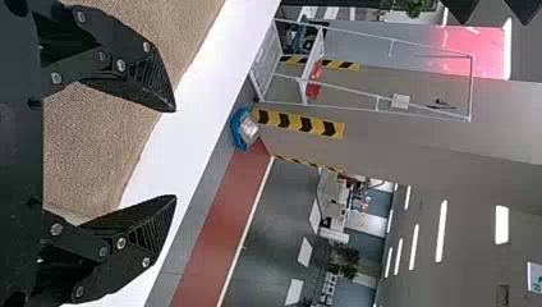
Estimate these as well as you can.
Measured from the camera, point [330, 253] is 13.1 meters away.
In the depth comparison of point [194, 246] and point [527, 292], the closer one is point [194, 246].
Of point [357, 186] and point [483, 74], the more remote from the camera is point [357, 186].
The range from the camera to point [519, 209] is 2.3 meters.
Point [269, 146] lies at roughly 2.8 meters from the camera.
